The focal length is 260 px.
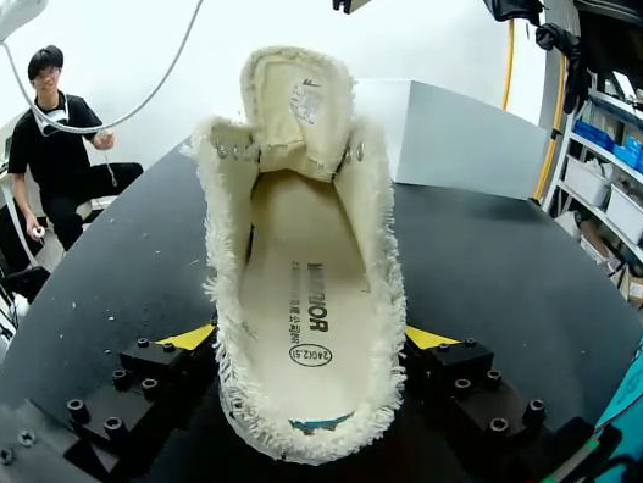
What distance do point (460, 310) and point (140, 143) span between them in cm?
183.3

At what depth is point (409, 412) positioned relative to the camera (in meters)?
0.10

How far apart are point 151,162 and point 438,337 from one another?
1.83 m

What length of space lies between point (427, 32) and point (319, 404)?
185.6 centimetres

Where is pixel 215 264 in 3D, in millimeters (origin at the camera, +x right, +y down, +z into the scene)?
(-39, 8, 89)

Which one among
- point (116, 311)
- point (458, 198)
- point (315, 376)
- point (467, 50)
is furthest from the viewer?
point (467, 50)

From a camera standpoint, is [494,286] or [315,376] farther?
[494,286]

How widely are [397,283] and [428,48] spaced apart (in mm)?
1781

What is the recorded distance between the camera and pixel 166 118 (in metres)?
1.24

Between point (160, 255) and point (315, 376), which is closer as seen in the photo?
point (315, 376)

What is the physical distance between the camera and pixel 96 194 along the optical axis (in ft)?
3.05

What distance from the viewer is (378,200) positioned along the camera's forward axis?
0.10 metres

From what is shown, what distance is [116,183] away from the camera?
958 mm

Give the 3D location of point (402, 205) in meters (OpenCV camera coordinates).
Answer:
(0.090, -0.040, 0.276)

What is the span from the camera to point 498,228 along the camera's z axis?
0.26 meters

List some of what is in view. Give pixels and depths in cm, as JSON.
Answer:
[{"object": "printed insole", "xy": [309, 304], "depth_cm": 11.5}]

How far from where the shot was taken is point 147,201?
9.62 inches

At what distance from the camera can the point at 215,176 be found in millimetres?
97
